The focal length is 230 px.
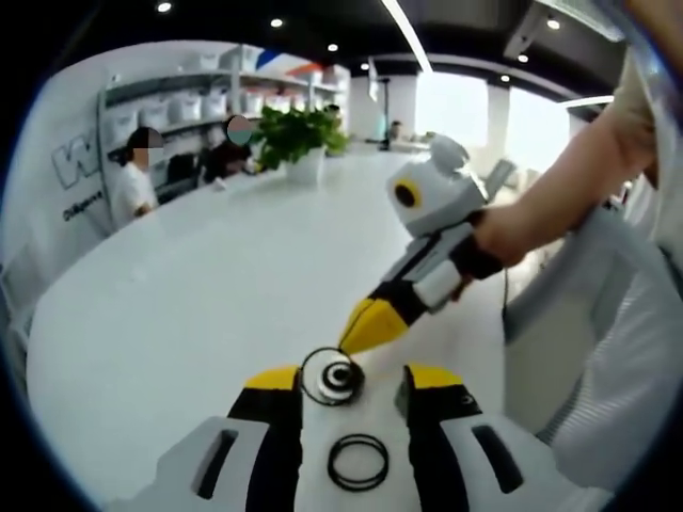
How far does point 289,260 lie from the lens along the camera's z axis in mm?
354

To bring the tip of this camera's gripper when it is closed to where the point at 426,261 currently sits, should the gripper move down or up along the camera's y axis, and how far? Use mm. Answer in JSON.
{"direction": "up", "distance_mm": 58}

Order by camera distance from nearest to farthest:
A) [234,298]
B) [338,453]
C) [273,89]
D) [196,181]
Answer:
[338,453] → [234,298] → [196,181] → [273,89]

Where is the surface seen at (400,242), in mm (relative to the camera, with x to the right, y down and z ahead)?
(93, -34, 400)

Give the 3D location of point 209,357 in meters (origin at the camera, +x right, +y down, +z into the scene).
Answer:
(-0.150, 0.103, 0.194)

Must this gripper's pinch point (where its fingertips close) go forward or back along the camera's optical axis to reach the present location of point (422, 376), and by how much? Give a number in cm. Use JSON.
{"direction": "back", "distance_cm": 2.8}

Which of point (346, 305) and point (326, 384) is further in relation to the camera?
point (346, 305)

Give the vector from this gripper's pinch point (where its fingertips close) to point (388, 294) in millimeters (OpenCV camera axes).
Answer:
(26, -34, 46)

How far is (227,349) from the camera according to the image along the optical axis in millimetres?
207

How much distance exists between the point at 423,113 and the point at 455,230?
548.5cm

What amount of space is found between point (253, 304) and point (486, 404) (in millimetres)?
285

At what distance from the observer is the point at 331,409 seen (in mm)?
161

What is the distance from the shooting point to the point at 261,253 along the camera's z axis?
375 millimetres

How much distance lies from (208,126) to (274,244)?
8.230 ft

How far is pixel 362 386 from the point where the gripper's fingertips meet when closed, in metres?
0.077

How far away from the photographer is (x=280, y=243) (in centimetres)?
40.3

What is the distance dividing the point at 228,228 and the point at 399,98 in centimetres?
549.2

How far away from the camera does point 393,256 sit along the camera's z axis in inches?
14.16

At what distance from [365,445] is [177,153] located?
2.863 meters

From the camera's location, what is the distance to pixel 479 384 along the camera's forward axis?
16.8 cm

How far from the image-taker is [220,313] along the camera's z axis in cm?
25.1

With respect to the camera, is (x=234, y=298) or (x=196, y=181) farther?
(x=196, y=181)

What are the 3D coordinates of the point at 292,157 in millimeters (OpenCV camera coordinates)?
(-185, -346, 678)

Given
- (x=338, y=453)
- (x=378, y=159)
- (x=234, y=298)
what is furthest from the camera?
(x=378, y=159)

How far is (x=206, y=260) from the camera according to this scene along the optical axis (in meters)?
0.357

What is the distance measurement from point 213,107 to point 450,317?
8.162 feet
